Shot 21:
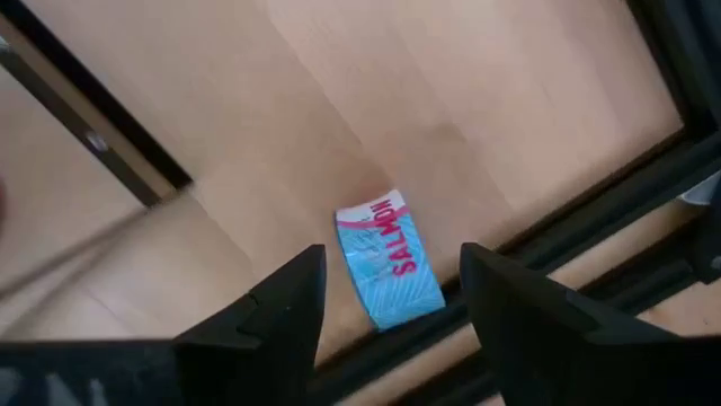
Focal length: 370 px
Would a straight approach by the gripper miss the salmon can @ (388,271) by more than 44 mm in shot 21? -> no
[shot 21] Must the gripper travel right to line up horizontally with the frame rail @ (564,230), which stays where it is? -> yes
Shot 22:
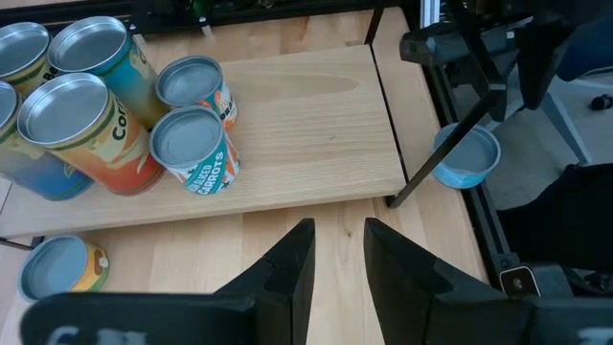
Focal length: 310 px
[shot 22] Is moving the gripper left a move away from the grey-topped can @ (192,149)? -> no
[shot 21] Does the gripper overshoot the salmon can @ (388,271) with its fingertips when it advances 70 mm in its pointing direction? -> yes
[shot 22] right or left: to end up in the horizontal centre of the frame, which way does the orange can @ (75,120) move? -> right
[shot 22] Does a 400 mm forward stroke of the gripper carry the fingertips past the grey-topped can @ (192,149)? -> yes
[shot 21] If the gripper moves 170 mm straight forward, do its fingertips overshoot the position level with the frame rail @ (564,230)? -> yes
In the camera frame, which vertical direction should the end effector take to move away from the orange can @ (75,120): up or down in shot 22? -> down
